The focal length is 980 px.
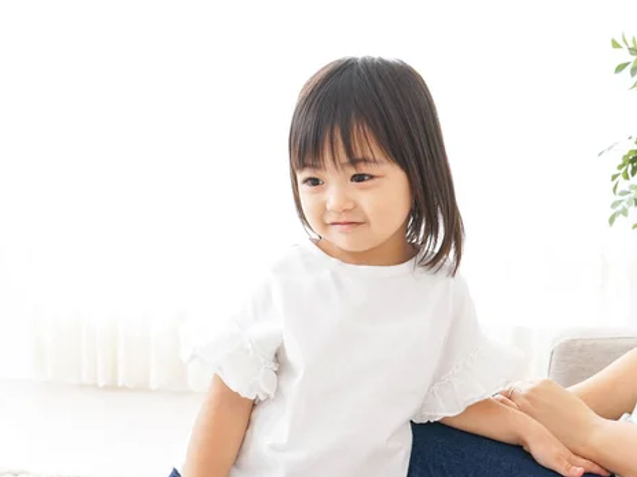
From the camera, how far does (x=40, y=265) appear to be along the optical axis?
10.7ft

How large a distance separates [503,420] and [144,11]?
214 centimetres

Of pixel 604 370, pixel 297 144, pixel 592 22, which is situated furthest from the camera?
pixel 592 22

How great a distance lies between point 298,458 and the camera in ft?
4.06

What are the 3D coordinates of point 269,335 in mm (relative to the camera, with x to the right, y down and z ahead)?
(-62, 124, 1250)

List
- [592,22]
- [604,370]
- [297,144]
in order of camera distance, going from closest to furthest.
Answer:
[297,144] < [604,370] < [592,22]

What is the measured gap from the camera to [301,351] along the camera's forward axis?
1.24m

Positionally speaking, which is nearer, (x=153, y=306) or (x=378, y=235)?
(x=378, y=235)

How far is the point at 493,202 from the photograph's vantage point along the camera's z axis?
10.0 feet

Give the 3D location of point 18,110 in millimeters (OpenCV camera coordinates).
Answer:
(-986, -422, 3224)

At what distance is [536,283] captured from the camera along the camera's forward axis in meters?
3.08

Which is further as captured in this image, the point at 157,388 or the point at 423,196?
the point at 157,388

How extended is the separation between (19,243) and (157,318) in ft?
1.74

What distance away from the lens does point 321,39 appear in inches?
119

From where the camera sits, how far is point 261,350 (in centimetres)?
124

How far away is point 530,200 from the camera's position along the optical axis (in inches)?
120

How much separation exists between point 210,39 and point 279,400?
2016 mm

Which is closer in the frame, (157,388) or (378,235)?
(378,235)

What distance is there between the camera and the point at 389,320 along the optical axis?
1296mm

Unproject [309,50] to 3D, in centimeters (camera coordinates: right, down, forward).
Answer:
(-3, -59, 304)

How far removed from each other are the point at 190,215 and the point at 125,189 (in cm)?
23

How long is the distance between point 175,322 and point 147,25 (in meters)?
0.96

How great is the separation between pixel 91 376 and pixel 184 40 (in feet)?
3.80
